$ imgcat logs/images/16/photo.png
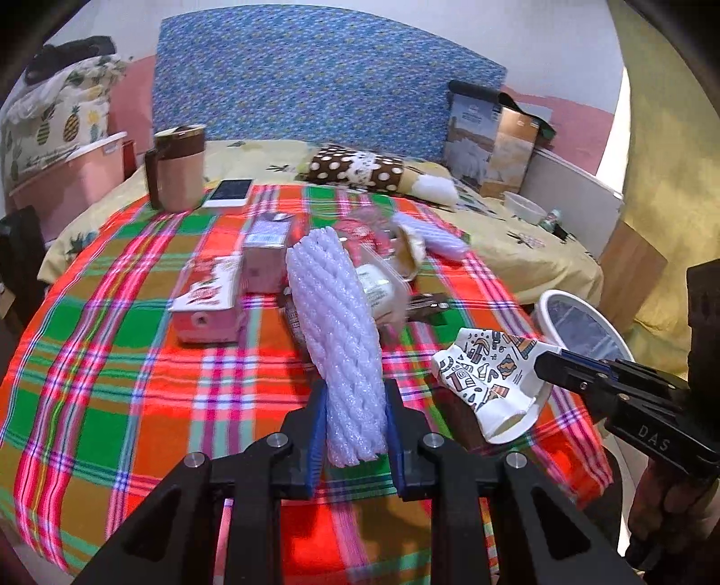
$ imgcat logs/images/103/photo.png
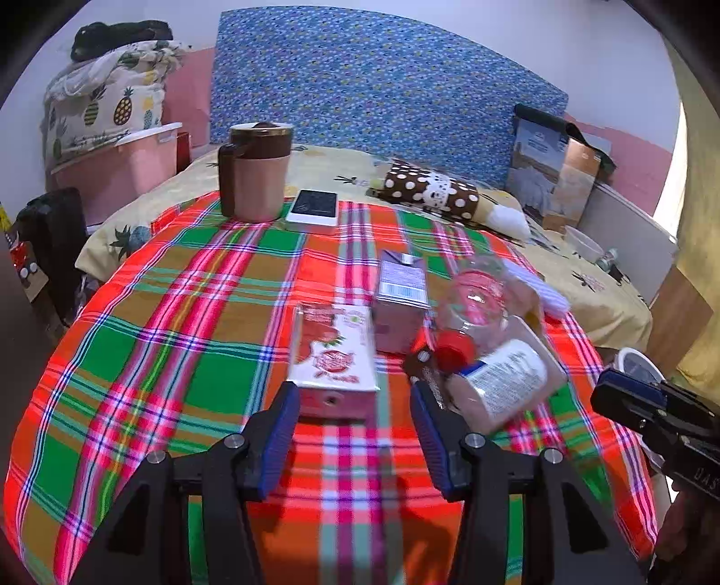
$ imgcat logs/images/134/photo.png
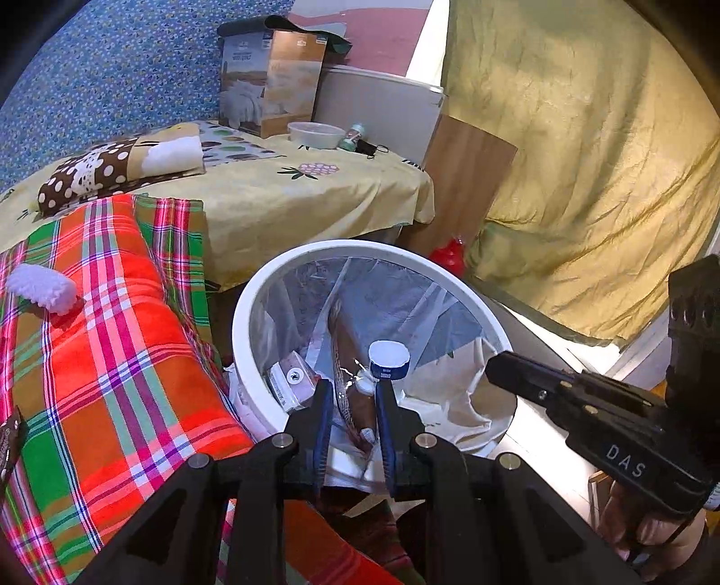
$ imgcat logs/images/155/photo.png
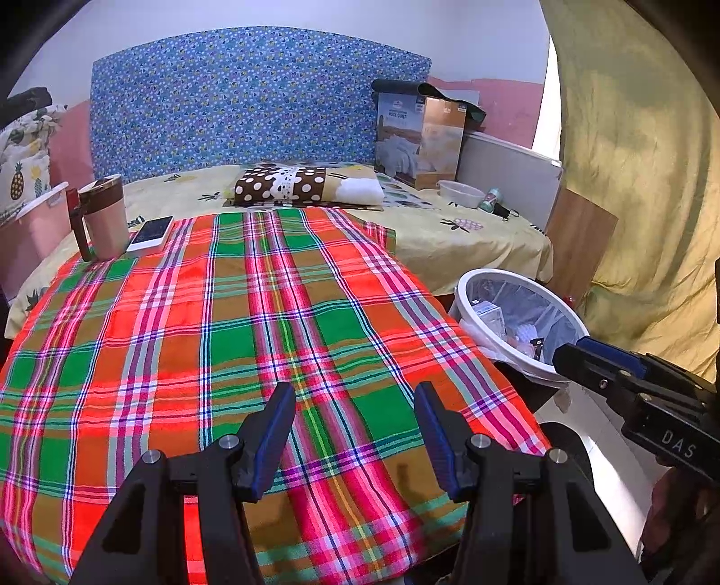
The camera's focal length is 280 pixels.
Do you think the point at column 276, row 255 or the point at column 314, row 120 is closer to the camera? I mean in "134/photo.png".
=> point at column 276, row 255
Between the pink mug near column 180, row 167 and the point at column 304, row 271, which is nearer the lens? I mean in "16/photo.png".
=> point at column 304, row 271
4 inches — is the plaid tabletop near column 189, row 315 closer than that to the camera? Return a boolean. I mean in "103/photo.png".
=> False
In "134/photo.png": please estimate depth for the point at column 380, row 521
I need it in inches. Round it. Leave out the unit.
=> 7
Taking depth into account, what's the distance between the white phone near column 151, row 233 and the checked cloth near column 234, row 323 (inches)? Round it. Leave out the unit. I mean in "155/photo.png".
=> 12
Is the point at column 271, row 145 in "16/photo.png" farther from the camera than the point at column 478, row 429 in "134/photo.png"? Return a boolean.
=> True
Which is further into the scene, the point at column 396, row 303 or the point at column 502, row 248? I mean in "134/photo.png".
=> point at column 502, row 248
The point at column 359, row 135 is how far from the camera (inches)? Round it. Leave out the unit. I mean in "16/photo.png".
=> 49
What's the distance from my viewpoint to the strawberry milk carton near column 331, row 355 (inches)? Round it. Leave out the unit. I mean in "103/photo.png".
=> 6
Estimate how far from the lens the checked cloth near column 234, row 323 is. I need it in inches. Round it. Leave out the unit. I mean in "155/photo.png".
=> 10
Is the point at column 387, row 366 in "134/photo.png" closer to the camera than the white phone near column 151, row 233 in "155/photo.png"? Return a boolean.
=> True
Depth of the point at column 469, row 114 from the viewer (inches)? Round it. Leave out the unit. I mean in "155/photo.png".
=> 43
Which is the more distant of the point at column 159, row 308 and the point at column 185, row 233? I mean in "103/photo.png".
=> point at column 185, row 233
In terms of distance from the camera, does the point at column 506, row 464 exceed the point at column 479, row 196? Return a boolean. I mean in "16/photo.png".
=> False
